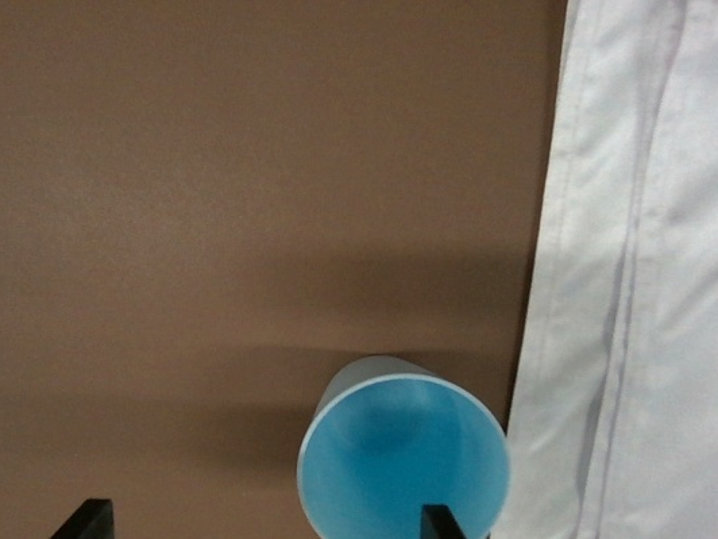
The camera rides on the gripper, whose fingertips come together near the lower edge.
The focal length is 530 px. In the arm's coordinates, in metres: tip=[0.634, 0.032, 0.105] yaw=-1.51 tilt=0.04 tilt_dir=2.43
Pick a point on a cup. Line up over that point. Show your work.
Cup: at (406, 468)
Going straight down, the gripper lands at: (287, 425)
Offset right in the image ≈ 0.059 m
Offset up in the image ≈ -0.018 m
Image right, in the arm's axes = (cos(yaw), sin(yaw)) = (cos(-1.51), sin(-1.51)) = (0.061, -0.998)
Image up, in the arm's axes = (-sin(yaw), cos(yaw)) = (0.998, 0.061)
Move = offset right × image right + offset up × image up = 0.059 × (0.061, -0.998) + (-0.018) × (0.998, 0.061) = (-0.014, -0.060) m
New position = tip + move = (0.634, 0.032) + (-0.014, -0.060) = (0.620, -0.028) m
Distance to move = √((-0.014)² + (-0.060)²) = 0.062 m
Lined up to begin with (within 0.02 m)? 0.062 ≥ 0.02, so no
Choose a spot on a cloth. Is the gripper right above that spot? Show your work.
Cloth: at (634, 337)
Going straight down, the gripper lands at: (287, 425)
Offset right in the image ≈ 0.173 m
Offset up in the image ≈ 0.044 m
Image right, in the arm's axes = (cos(yaw), sin(yaw)) = (cos(-1.51), sin(-1.51)) = (0.061, -0.998)
Image up, in the arm's axes = (-sin(yaw), cos(yaw)) = (0.998, 0.061)
Move = offset right × image right + offset up × image up = 0.173 × (0.061, -0.998) + 0.044 × (0.998, 0.061) = (0.054, -0.170) m
New position = tip + move = (0.634, 0.032) + (0.054, -0.170) = (0.688, -0.138) m
Distance to move = √(0.054² + (-0.170)²) = 0.178 m
Lined up (within 0.02 m)? 0.178 ≥ 0.02, so no
